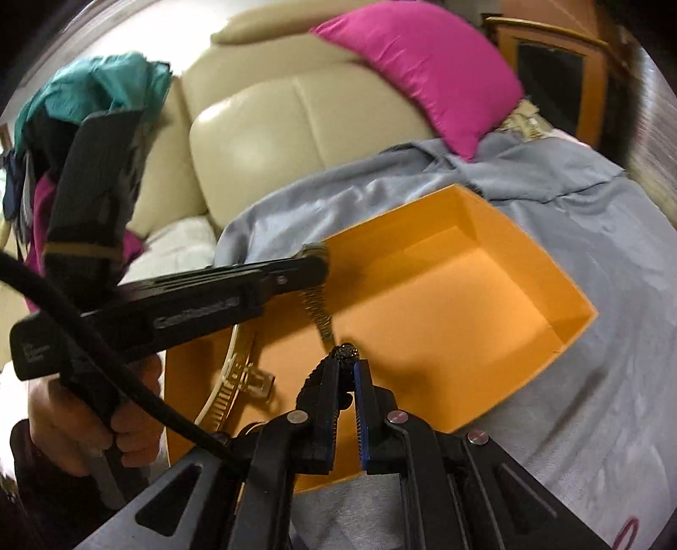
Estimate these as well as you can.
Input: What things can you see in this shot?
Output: An open box with a hair clip in it, a sheet, a sofa, a pillow, a pile of clothes, and a hand holding a second gripper.
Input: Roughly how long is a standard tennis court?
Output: About 23.8 m
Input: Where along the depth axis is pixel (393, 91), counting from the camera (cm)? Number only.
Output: 37.3
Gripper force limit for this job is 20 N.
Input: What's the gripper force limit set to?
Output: The gripper force limit is 20 N.
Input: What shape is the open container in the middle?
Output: Rectangular, shallow tray shape
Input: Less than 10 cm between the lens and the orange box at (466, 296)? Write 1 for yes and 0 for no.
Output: 0
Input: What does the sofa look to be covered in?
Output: Leather or faux leather
